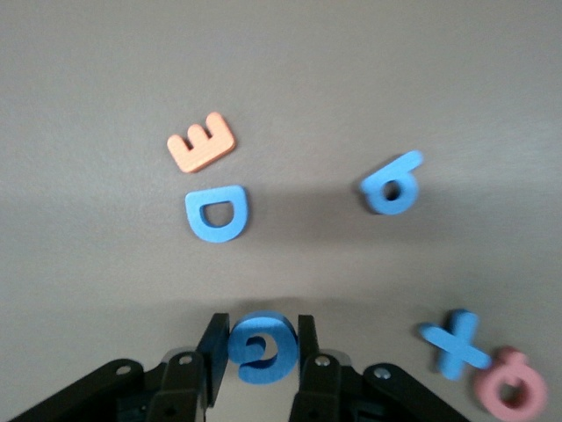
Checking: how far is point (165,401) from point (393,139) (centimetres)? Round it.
16 centimetres
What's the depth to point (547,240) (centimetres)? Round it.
19 centimetres
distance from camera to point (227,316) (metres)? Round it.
0.16 metres
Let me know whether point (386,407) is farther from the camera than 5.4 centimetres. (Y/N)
Y
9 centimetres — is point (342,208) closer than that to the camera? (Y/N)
N
